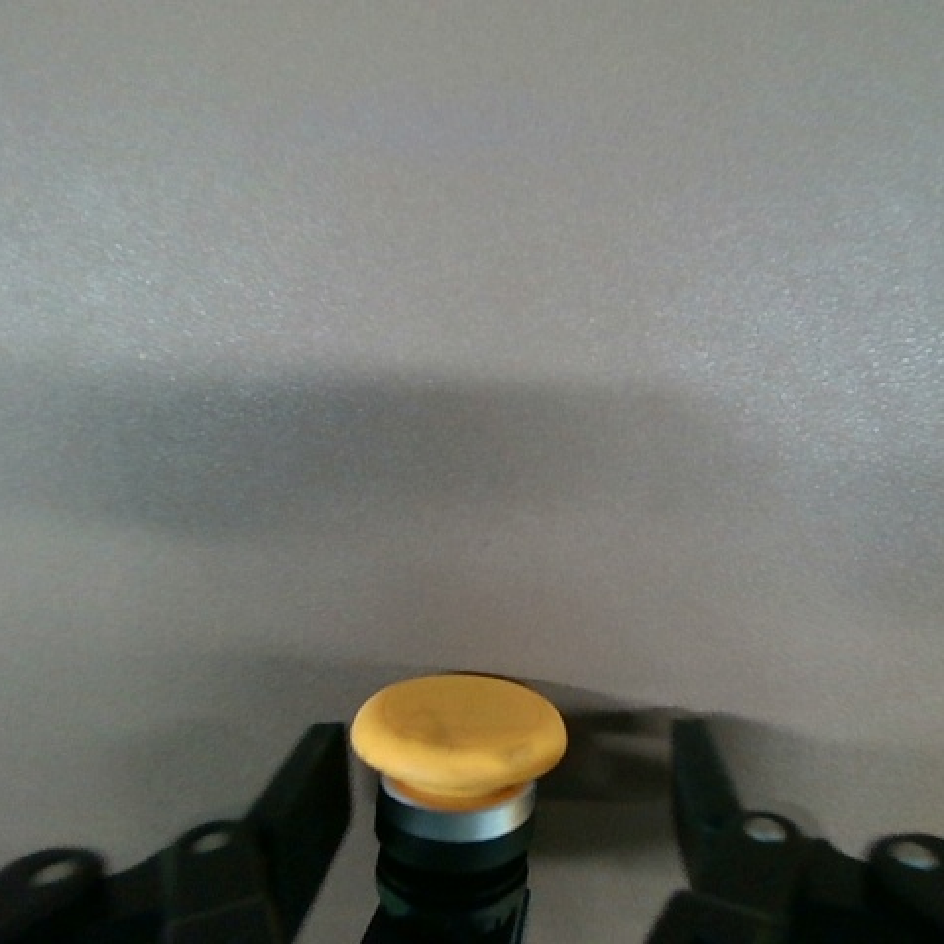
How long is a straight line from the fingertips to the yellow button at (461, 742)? 0.040 metres
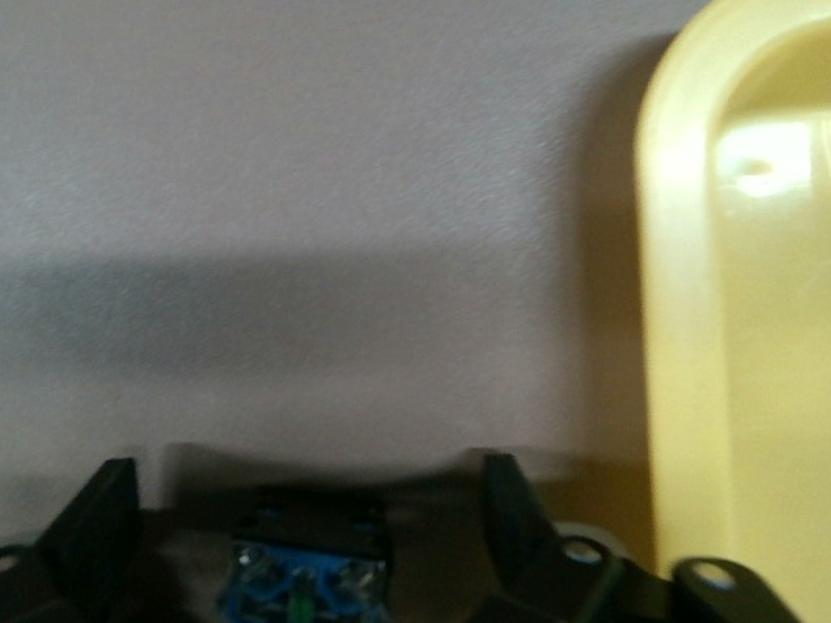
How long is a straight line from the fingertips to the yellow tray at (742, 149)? 0.134 metres
